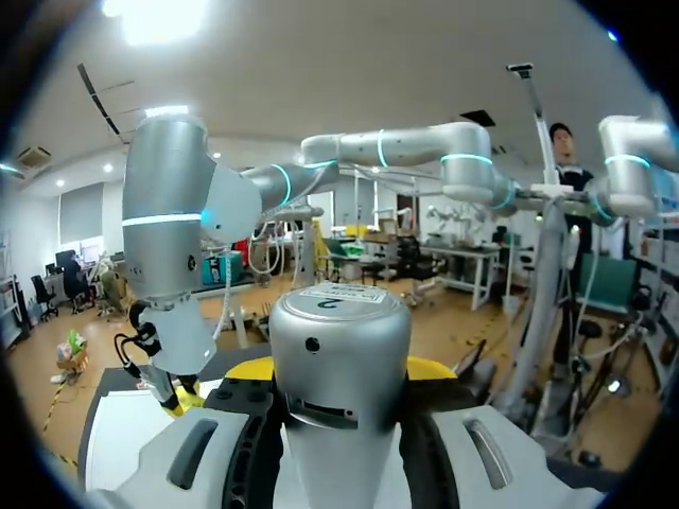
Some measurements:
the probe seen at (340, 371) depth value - 6 cm
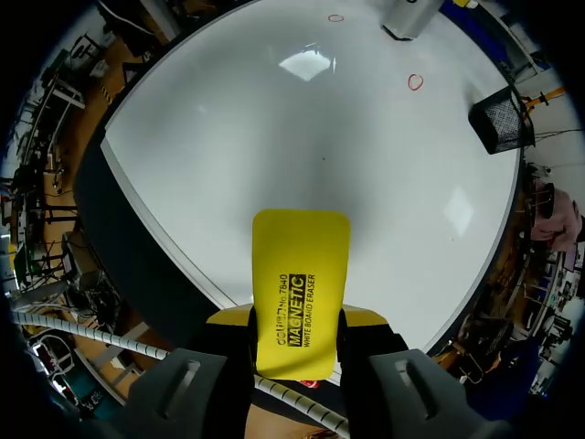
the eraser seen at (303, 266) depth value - 9 cm
